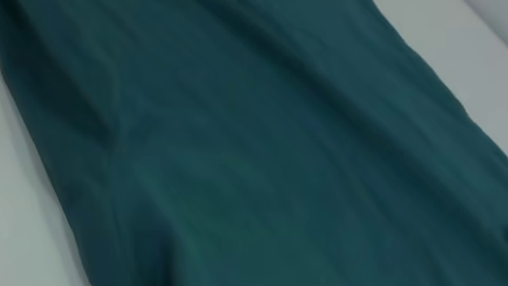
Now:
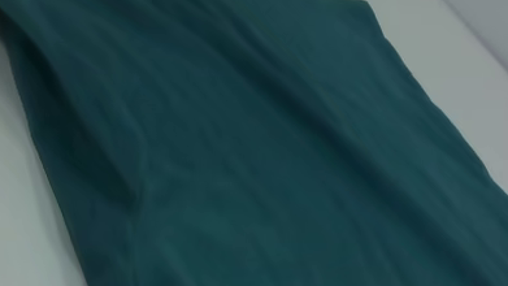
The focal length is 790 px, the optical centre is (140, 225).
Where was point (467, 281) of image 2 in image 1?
[448, 213]
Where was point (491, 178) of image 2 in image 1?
[470, 118]
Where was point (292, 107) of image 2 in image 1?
[268, 48]
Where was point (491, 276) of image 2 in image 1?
[472, 208]
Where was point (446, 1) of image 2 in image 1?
out of view
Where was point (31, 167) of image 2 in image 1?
[2, 102]
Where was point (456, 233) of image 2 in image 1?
[436, 169]
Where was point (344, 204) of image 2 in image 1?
[323, 141]
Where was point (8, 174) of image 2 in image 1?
out of view
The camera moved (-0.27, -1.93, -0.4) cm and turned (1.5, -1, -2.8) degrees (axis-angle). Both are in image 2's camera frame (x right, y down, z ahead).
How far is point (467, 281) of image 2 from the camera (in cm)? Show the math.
Same point in image 1: (448, 213)
Lens distortion: small
Corrected for the turn = (448, 213) rotated by (-1.5, 1, 2.8) degrees = (464, 249)
Shift in y = 249 − 281 = -32 px
Pixels from centre = 249 − 225 = 24 px
Depth = (focal length × move down − pixels from centre × move ahead) / shift = (790 × (-1.93) − 24 × (-0.4)) / (-32) = (-1524.7 − (-9.6)) / (-32) = -1515.1 / (-32) = 47.3 cm
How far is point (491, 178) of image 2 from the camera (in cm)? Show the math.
Same point in image 1: (470, 118)
Lens distortion: small
Corrected for the turn = (470, 118) rotated by (-1.5, 1, 2.8) degrees = (490, 155)
Shift in y = 155 − 178 = -23 px
Pixels from centre = 155 − 225 = -70 px
Depth = (focal length × move down − pixels from centre × move ahead) / shift = (790 × (-1.93) − (-70) × (-0.4)) / (-23) = (-1524.7 − 28) / (-23) = -1552.7 / (-23) = 67.5 cm
